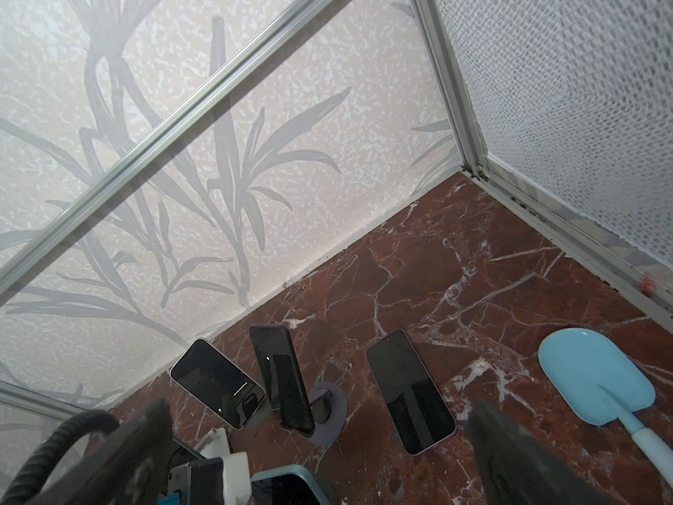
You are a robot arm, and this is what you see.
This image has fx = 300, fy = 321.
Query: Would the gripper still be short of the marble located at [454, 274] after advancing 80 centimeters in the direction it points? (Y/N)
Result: N
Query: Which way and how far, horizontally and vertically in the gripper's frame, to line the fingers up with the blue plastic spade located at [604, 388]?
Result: right by 28.4 centimeters and down by 16.4 centimeters
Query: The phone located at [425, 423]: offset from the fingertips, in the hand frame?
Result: right by 13.3 centimeters, down by 26.6 centimeters and forward by 17.8 centimeters
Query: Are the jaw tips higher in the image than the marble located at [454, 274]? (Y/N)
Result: N
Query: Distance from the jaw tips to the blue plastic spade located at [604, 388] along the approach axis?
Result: 14.4 centimeters
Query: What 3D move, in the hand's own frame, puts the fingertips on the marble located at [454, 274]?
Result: right by 21.7 centimeters, down by 16.7 centimeters and forward by 34.5 centimeters
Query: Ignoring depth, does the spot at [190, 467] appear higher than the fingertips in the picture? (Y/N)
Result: N
